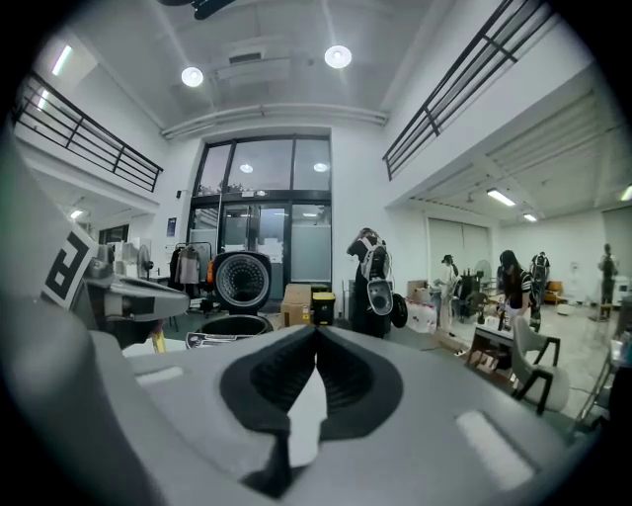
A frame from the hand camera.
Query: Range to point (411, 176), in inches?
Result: Estimated at 80.5 inches.
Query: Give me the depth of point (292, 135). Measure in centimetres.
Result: 322.6 centimetres.
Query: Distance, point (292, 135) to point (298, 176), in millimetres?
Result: I'd say 1269 millimetres.
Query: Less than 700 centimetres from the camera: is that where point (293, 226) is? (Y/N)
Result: Y
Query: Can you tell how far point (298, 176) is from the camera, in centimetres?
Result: Maybe 320.1 centimetres.
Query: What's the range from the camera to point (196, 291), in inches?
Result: About 117.8 inches.
